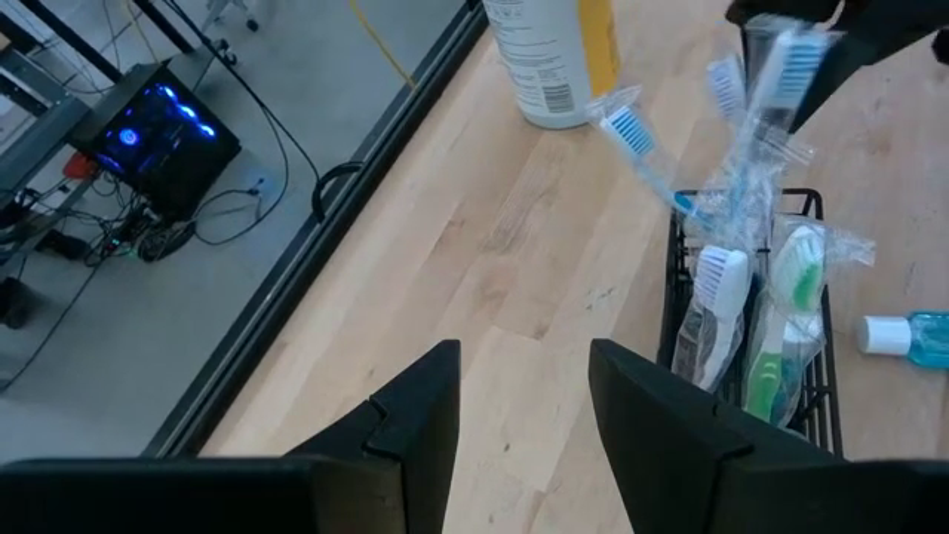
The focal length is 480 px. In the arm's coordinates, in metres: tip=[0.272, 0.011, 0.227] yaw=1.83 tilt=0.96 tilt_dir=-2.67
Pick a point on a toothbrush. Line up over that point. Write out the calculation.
Toothbrush: pixel (722, 275)
Going straight down, the gripper lands at: (606, 502)
Gap right in the image ≈ 0.061 m
Gap up in the image ≈ 0.045 m
Image right, in the arm's axes = (cos(yaw), sin(yaw)) = (cos(1.83), sin(1.83)) = (-0.256, 0.967)
Image up, in the arm's axes = (-sin(yaw), cos(yaw)) = (-0.967, -0.256)
Move = gap right × image right + gap up × image up = 0.061 × (-0.256, 0.967) + 0.045 × (-0.967, -0.256) = (-0.059, 0.047) m
Target = tip + move = (0.272, 0.011) + (-0.059, 0.047) = (0.213, 0.058) m
Distance to move = √((-0.059)² + 0.047²) = 0.075 m
Lined up already (within 0.02 m)? 0.075 ≥ 0.02, so no
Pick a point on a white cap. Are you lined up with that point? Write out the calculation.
White cap: pixel (884, 334)
Going straight down, the gripper lands at: (606, 502)
Gap right in the image ≈ 0.173 m
Gap up in the image ≈ 0.077 m
Image right, in the arm's axes = (cos(yaw), sin(yaw)) = (cos(1.83), sin(1.83)) = (-0.256, 0.967)
Image up, in the arm's axes = (-sin(yaw), cos(yaw)) = (-0.967, -0.256)
Move = gap right × image right + gap up × image up = 0.173 × (-0.256, 0.967) + 0.077 × (-0.967, -0.256) = (-0.119, 0.148) m
Target = tip + move = (0.272, 0.011) + (-0.119, 0.148) = (0.153, 0.159) m
Distance to move = √((-0.119)² + 0.148²) = 0.190 m
Lined up (within 0.02 m)? 0.190 ≥ 0.02, so no
